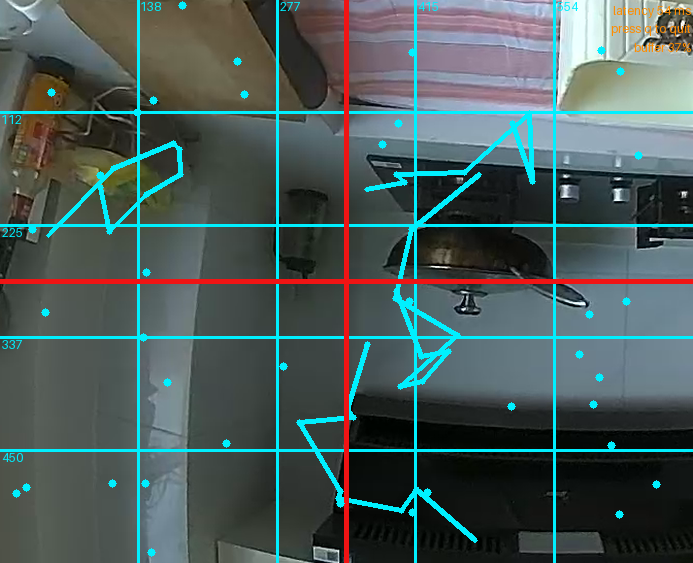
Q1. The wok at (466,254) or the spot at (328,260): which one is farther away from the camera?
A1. The spot at (328,260)

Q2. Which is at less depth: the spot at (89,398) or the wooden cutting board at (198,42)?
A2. The wooden cutting board at (198,42)

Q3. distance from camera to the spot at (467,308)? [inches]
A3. About 46.5 inches

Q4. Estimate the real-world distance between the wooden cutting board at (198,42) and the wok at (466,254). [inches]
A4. About 23.9 inches

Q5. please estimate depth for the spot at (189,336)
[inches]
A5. About 41.8 inches

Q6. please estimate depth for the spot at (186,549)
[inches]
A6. About 41.1 inches

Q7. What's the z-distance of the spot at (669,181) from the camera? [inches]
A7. About 36.9 inches

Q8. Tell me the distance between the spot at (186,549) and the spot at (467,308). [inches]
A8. About 27.6 inches

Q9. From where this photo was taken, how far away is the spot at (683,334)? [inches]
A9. About 52.4 inches

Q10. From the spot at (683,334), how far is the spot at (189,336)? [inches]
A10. About 41.9 inches

